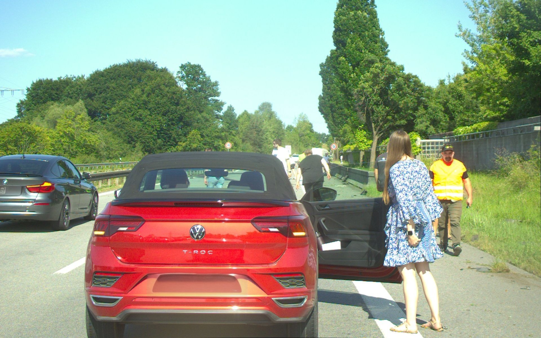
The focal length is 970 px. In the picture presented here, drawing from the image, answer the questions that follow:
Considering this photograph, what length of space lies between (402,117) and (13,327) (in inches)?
1962

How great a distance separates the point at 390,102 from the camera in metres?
54.9

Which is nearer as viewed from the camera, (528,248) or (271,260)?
(271,260)

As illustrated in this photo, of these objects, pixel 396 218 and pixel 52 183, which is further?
pixel 52 183

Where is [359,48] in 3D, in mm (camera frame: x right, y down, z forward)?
(5968, -7638, 63444)

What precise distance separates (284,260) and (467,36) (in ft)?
126

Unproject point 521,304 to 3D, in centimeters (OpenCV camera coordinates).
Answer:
(262, 143, 1001)

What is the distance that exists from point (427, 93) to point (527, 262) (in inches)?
1559

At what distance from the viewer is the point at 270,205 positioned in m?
7.14

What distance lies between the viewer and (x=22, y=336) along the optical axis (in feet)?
26.5

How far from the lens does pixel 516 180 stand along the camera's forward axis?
3067 cm

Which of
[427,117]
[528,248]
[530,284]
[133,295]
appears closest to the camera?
[133,295]

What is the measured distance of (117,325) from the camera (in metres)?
6.93

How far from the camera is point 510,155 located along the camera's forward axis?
31583 mm

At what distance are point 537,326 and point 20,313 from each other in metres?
4.80

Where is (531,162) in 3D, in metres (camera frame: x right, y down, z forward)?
(8.78, -0.11, 32.23)

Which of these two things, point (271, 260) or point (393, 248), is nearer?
point (271, 260)

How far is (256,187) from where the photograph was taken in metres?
6.97

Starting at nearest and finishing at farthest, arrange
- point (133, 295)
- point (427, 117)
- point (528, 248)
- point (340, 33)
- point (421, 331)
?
point (133, 295) → point (421, 331) → point (528, 248) → point (427, 117) → point (340, 33)

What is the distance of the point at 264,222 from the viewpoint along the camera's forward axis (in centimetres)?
688

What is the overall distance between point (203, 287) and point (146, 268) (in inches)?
16.8

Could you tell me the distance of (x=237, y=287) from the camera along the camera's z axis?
686cm

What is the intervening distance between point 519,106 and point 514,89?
462 centimetres
